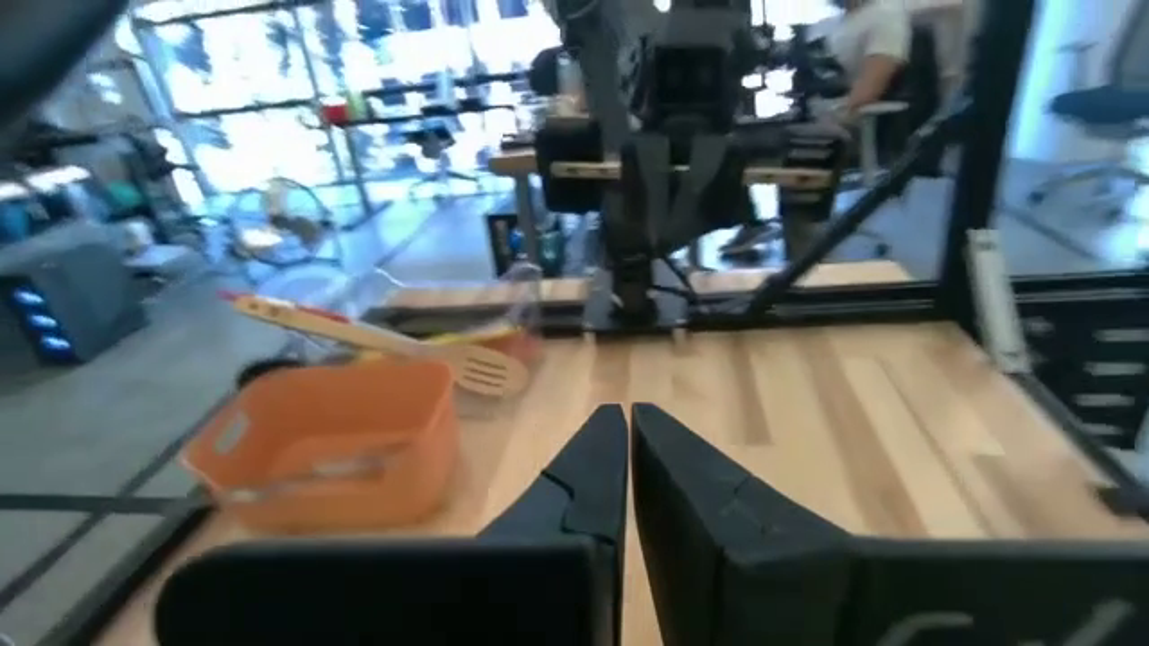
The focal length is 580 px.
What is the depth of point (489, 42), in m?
4.10
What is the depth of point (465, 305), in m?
0.81
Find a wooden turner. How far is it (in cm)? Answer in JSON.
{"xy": [489, 370], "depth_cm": 63.2}
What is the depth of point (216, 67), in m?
4.22
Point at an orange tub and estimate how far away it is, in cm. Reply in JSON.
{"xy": [325, 454], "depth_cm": 56.1}
